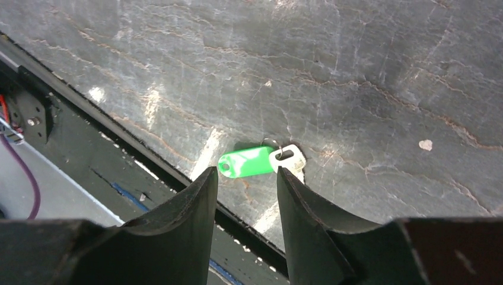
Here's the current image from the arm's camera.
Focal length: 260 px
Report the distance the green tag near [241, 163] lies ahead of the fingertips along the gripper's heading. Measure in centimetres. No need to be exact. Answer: 3
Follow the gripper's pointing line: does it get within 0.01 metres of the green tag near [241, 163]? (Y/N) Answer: N
